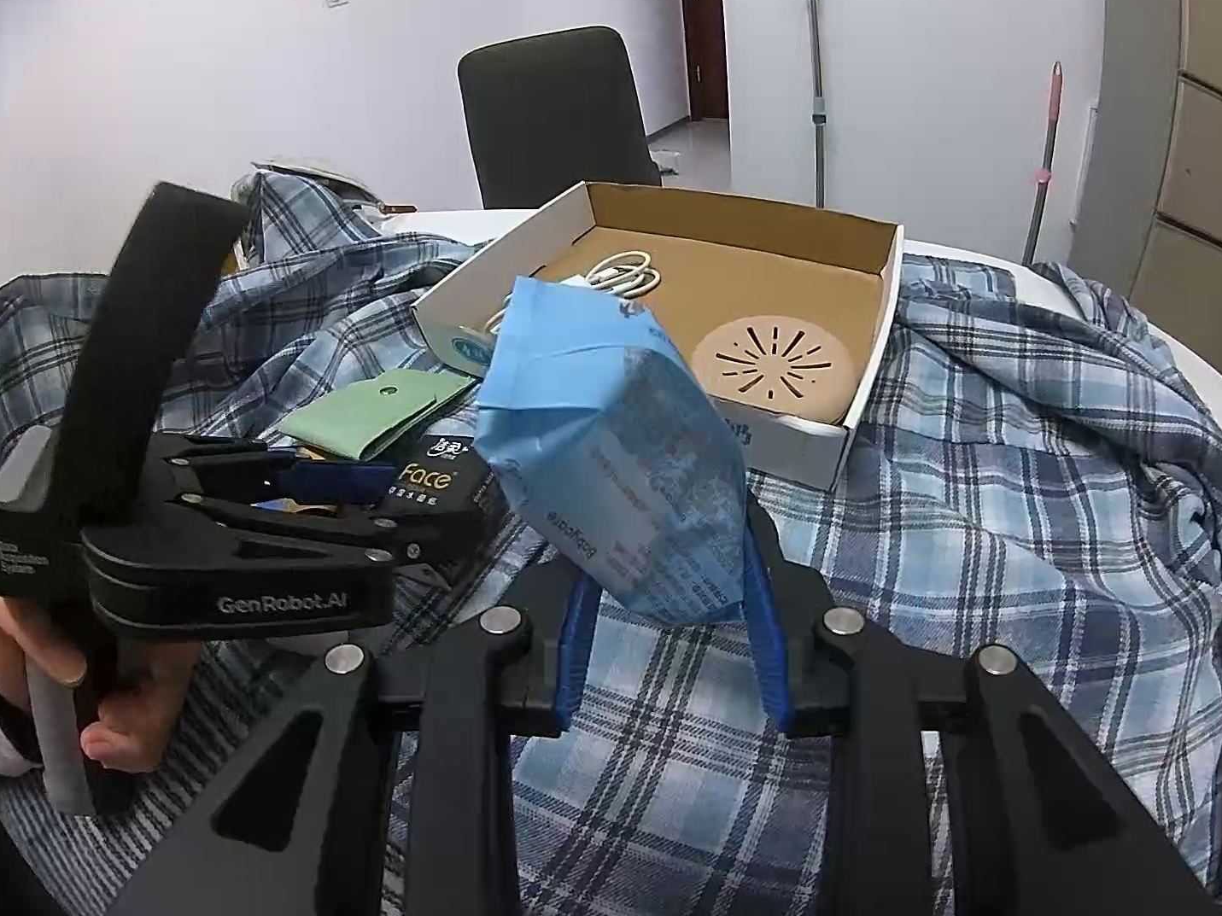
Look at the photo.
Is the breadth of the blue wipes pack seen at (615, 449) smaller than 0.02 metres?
No
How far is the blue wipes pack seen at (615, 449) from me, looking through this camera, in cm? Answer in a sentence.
From where the picture was taken, the blue wipes pack seen at (615, 449) is about 7.9 centimetres away.
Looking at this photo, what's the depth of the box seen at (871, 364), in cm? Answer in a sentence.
The z-distance from the camera to the box seen at (871, 364) is 20.5 centimetres.
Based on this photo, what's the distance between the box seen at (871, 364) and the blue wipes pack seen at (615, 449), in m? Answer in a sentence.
The direct distance between the box seen at (871, 364) and the blue wipes pack seen at (615, 449) works out to 0.158 metres.
